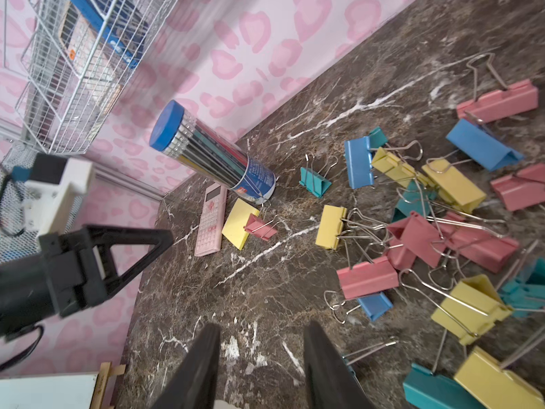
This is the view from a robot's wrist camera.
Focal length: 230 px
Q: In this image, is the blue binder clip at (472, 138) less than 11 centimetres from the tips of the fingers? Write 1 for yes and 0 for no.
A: 0
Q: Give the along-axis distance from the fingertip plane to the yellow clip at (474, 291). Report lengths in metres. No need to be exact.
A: 0.06 metres
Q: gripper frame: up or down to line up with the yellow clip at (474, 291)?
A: down
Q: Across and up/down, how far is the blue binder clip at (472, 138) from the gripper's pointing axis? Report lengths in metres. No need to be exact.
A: right by 0.19 metres, then up by 0.05 metres
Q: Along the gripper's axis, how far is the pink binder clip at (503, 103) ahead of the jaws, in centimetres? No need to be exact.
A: 16 centimetres
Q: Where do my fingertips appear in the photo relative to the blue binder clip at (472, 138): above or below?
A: below
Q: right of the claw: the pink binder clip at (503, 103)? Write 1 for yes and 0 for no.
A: 1
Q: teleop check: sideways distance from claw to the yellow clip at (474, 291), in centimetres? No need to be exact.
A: right by 15 centimetres
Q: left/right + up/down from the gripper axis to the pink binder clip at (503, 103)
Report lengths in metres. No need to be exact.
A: right by 0.22 metres, then up by 0.07 metres
